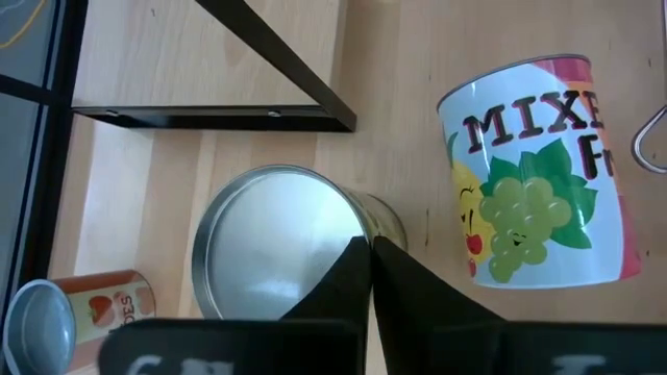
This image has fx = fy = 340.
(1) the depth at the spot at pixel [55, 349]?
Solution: 0.205 m.
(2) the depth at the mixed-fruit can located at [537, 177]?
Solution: 0.124 m.
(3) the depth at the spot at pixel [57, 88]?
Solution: 0.289 m.
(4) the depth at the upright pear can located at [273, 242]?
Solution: 0.119 m.
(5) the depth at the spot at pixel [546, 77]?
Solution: 0.126 m.
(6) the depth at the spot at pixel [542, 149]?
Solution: 0.124 m.
